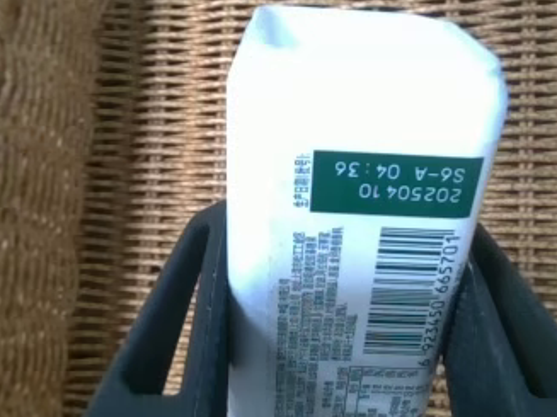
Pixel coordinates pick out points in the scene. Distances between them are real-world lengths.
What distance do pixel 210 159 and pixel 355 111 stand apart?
161mm

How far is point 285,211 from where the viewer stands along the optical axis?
82 millimetres

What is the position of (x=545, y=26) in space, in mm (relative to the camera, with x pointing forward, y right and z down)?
(212, 101, -69)

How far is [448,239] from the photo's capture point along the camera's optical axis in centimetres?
8.4

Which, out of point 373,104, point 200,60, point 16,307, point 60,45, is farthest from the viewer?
point 200,60

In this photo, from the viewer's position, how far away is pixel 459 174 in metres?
0.079

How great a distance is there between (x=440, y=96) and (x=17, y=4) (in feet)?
0.573

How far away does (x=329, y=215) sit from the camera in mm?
82

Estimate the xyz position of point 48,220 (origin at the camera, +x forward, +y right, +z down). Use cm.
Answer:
(21.2, -8.7, 0.5)

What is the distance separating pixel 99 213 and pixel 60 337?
2.12 inches

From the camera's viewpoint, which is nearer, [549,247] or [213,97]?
[549,247]

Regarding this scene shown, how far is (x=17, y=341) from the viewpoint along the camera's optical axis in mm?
193

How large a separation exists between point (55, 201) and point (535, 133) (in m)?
0.183

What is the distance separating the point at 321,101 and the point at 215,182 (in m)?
0.157

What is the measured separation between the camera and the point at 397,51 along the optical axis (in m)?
0.077

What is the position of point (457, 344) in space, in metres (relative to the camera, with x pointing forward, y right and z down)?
(0.095, 0.031, 0.024)

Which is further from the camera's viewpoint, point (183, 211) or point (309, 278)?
point (183, 211)

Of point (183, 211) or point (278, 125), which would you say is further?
point (183, 211)

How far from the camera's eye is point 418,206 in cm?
8.1

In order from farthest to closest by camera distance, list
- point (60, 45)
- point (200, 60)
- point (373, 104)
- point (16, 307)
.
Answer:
point (200, 60) > point (60, 45) > point (16, 307) > point (373, 104)

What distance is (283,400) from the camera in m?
0.102

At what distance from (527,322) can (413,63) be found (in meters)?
0.043

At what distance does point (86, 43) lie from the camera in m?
0.235
